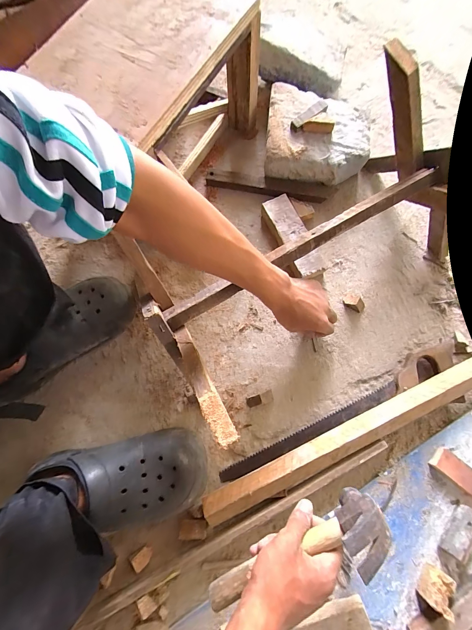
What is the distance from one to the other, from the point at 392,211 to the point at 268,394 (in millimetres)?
438

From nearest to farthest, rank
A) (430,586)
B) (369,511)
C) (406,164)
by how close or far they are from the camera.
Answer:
(369,511), (430,586), (406,164)

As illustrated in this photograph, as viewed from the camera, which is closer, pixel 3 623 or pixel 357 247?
pixel 3 623

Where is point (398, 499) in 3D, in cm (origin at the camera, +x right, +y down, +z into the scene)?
(24.6, 27.9, 42.7)

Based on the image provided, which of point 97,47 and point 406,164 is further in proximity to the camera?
point 406,164

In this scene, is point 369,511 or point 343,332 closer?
point 369,511

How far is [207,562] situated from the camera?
41.5cm

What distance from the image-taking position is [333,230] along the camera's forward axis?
1.435 ft

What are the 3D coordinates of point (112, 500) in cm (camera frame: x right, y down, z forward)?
(-16.2, 24.4, 37.1)

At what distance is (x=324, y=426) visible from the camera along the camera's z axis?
447 mm

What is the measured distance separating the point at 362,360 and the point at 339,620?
351 mm

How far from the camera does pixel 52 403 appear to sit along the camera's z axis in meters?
0.477

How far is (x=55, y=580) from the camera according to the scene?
24.1 centimetres

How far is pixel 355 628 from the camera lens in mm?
361

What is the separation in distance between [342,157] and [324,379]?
1.364 ft

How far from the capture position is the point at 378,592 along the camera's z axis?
39.5 cm

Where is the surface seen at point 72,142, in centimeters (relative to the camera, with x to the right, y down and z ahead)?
(-10.1, -10.7, 17.4)

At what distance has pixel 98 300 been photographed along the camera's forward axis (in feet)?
1.480

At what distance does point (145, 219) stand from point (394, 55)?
1.491ft

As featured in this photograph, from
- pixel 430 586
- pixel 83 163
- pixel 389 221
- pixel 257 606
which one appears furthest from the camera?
pixel 389 221

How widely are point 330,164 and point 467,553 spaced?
0.640 metres

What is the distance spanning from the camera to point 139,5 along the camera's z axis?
41.8 cm

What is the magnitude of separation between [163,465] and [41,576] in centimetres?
16.4
